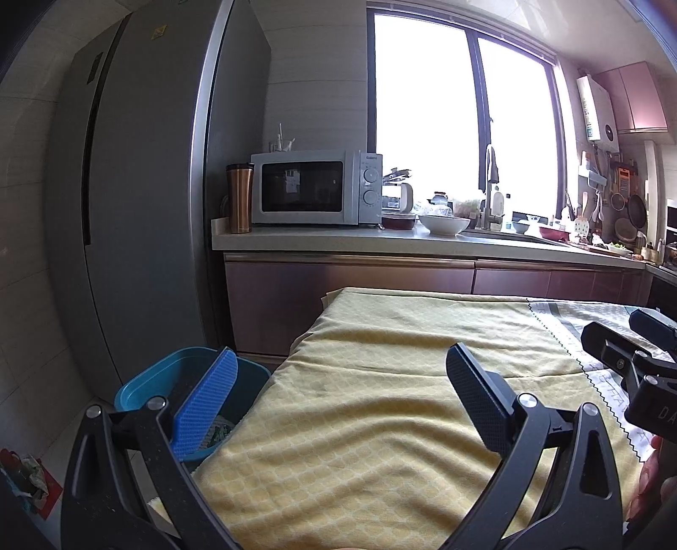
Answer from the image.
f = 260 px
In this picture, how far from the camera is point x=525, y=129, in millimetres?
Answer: About 1153 millimetres from the camera.
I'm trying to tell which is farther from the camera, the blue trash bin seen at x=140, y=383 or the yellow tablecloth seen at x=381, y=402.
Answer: The blue trash bin is further.
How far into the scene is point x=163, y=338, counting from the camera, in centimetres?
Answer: I'd estimate 63.8 centimetres.
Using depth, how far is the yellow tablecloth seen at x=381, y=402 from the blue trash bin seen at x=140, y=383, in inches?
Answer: Estimated: 12.8 inches.
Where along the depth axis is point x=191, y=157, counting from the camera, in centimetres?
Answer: I'd say 51.4 centimetres.
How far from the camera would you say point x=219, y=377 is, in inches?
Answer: 3.6 inches or so.
